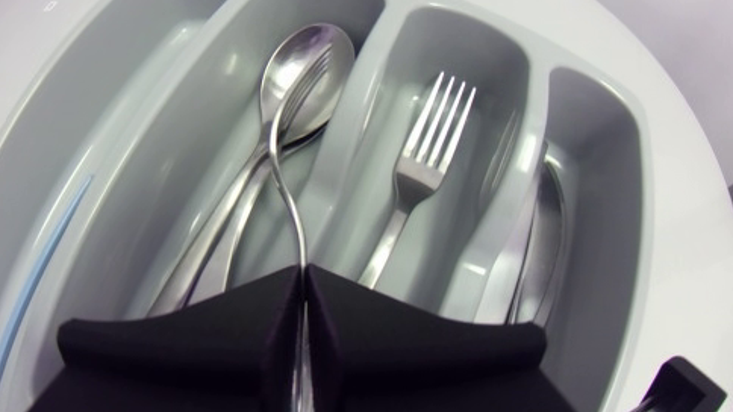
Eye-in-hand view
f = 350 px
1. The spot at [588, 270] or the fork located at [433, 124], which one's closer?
It's the spot at [588, 270].
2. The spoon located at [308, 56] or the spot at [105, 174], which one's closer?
It's the spot at [105, 174].
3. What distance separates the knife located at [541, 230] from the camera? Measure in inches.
Somewhere near 6.1 in.
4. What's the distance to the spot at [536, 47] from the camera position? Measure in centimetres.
12.6 cm or so.
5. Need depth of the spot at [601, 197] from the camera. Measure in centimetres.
It's 13.6 cm away.
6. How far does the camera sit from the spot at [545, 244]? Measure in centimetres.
Somewhere near 15.2 cm.
